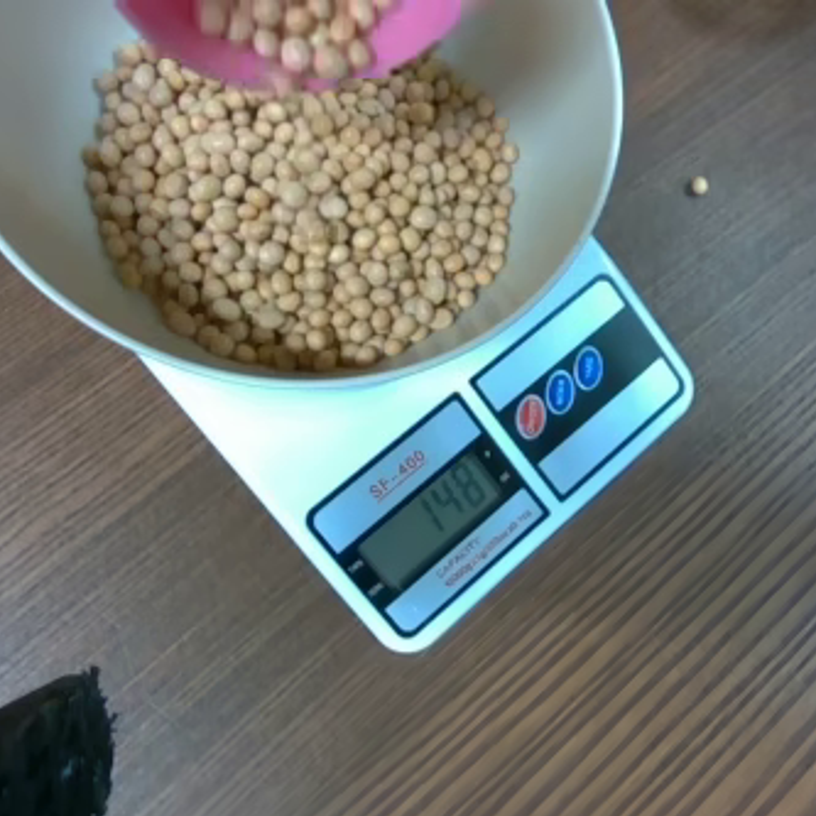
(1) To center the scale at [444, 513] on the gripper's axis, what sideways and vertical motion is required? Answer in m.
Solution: left by 0.018, then down by 0.070
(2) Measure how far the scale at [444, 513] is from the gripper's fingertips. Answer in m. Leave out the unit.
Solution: 0.180
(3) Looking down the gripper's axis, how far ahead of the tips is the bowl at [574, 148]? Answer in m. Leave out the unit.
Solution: 0.170
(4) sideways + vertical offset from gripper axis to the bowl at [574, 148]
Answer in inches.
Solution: right by 0.9, then up by 1.9
